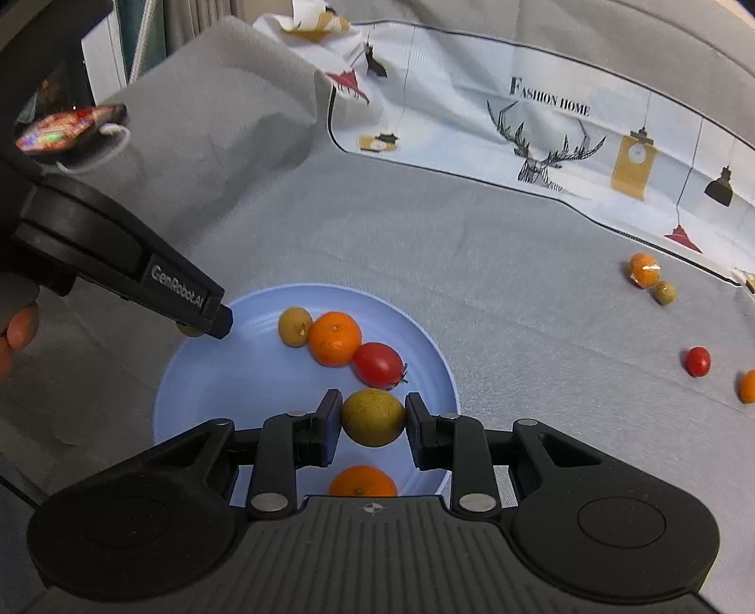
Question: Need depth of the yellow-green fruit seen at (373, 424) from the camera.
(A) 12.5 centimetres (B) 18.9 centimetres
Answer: (A) 12.5 centimetres

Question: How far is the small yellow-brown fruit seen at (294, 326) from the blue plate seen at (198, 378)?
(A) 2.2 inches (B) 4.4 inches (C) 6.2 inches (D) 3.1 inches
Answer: (D) 3.1 inches

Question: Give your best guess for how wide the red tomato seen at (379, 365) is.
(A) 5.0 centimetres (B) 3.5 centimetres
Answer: (B) 3.5 centimetres

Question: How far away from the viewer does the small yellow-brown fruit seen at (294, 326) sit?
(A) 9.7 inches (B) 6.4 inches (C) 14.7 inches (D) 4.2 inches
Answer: (A) 9.7 inches

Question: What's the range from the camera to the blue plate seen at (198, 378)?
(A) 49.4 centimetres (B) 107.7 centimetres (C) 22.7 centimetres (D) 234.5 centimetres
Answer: (C) 22.7 centimetres

